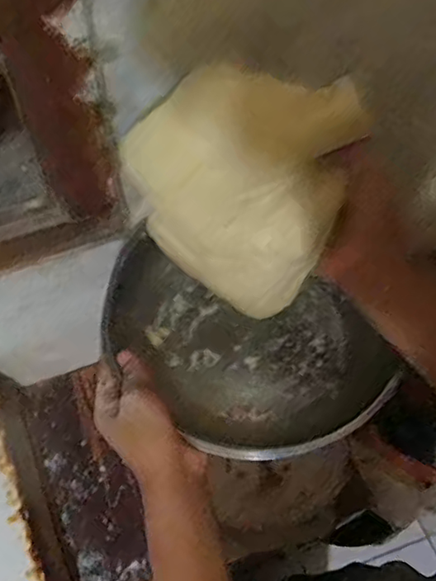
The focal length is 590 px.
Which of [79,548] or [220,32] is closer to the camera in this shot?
[220,32]

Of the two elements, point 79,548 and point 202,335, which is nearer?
point 202,335

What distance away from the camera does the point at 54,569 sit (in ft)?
2.091

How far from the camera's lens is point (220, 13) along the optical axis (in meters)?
0.419

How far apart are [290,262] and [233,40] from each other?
0.536 ft

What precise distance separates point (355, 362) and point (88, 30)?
32.1cm

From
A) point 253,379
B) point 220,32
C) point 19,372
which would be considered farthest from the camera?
point 19,372

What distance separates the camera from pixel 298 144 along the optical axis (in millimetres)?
371

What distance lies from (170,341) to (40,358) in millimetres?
265

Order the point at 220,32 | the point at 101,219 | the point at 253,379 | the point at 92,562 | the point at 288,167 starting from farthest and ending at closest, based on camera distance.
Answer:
the point at 92,562 > the point at 101,219 > the point at 253,379 > the point at 220,32 > the point at 288,167

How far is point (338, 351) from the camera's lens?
513 mm

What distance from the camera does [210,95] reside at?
1.170ft

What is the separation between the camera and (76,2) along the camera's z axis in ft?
1.210

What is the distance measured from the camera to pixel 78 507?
683 mm

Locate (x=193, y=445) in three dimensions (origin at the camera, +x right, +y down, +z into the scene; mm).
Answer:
(-18, 114, 422)

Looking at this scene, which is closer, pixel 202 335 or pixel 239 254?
pixel 239 254

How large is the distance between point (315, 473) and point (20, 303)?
1.228 ft

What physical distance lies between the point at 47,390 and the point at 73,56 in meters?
0.476

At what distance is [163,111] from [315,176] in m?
0.102

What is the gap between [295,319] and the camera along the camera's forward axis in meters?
0.532

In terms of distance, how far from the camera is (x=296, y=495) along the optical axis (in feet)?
2.097

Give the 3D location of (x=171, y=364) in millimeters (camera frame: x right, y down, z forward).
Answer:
(-41, 65, 505)

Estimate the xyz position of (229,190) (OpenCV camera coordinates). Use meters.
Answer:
(0.007, -0.059, 0.369)
